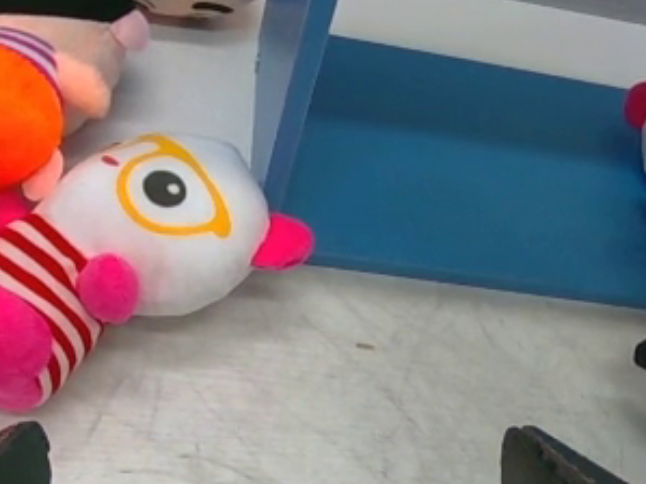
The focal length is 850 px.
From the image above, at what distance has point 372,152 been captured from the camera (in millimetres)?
560

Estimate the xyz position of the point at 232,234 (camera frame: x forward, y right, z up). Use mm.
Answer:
(410, -43, 3)

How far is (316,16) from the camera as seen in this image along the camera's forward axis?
37.3cm

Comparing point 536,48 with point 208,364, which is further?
point 536,48

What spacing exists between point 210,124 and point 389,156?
0.386 ft

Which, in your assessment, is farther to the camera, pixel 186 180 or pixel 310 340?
pixel 310 340

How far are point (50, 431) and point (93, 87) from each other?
176 millimetres

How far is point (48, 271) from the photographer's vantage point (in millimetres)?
383

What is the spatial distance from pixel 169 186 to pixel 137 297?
5.5cm

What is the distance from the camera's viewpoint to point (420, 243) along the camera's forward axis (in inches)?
20.54

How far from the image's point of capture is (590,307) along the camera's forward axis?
0.535 meters

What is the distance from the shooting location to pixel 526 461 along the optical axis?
0.434 feet

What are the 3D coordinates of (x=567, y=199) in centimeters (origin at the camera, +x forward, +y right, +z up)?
(57.4, 16.2, 2.7)

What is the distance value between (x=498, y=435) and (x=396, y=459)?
0.206ft

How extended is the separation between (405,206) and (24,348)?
26.4 cm

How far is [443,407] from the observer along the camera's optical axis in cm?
46.6

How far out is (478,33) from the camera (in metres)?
0.681

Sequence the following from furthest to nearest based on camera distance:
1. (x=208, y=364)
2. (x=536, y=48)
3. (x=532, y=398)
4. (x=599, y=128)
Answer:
1. (x=536, y=48)
2. (x=599, y=128)
3. (x=532, y=398)
4. (x=208, y=364)

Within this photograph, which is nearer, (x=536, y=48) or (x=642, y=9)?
(x=536, y=48)

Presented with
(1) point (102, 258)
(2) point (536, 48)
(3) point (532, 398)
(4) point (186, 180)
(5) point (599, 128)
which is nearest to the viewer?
(1) point (102, 258)

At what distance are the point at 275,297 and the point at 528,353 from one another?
15.4 centimetres

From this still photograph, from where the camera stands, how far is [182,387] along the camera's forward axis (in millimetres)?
438

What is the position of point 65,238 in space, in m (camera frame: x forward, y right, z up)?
(0.393, -0.119, 0.001)
